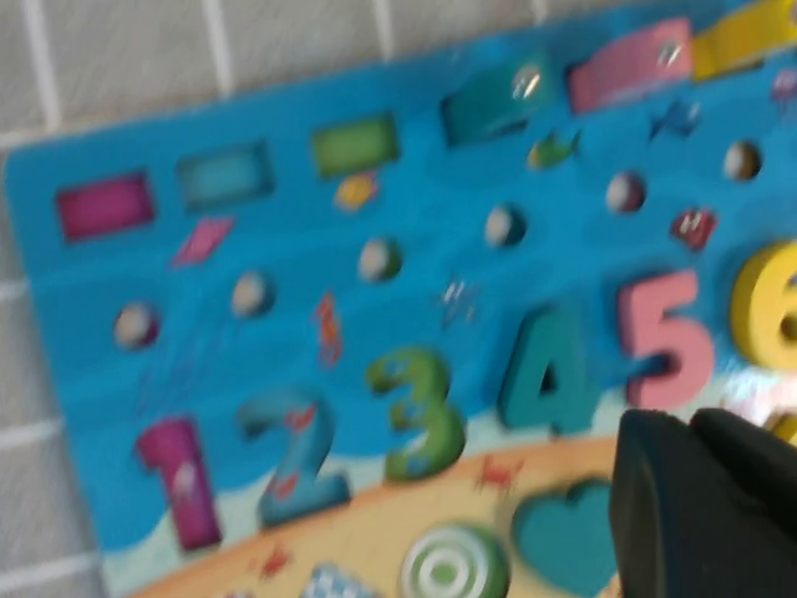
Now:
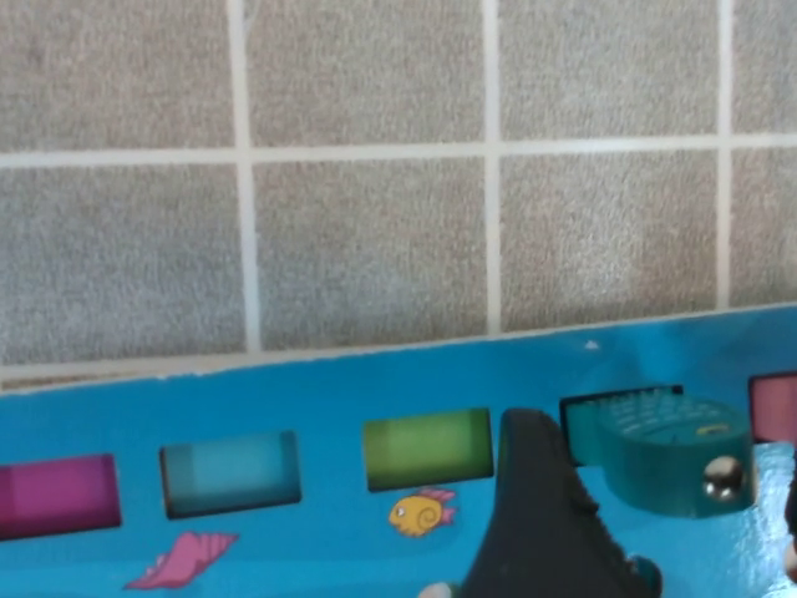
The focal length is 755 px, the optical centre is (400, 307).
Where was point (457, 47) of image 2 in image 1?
out of view
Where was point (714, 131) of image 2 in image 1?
out of view
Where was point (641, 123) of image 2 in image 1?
out of view
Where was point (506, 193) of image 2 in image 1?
out of view
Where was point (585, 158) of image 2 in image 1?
out of view
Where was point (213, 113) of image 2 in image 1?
out of view
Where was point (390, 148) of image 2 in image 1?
out of view
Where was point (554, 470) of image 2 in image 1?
on the gripper
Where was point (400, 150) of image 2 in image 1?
out of view
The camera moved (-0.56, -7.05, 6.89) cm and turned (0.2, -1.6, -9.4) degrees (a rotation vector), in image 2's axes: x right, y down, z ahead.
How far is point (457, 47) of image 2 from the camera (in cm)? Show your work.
In image 1: out of view, so can't triangulate
Depth ≈ 15.3 cm
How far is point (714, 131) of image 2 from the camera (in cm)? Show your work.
In image 1: out of view, so can't triangulate
Depth ≈ 15.9 cm
